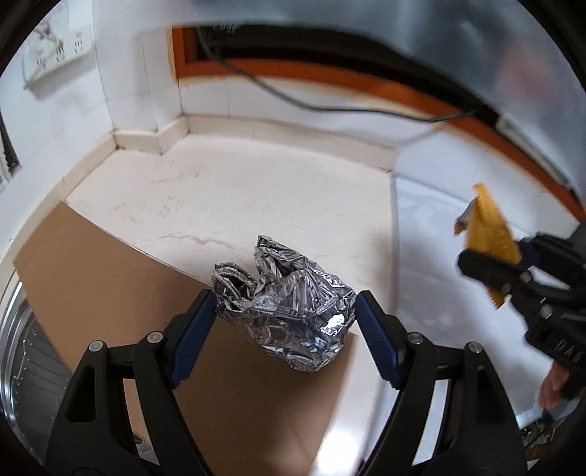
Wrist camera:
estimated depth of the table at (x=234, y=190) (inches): 11.5
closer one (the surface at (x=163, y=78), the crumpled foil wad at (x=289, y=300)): crumpled foil wad at (x=289, y=300)
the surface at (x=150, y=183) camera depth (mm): 298
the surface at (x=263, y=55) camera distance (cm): 28.5
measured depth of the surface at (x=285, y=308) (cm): 10.6
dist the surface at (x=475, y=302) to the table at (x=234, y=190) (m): 0.345
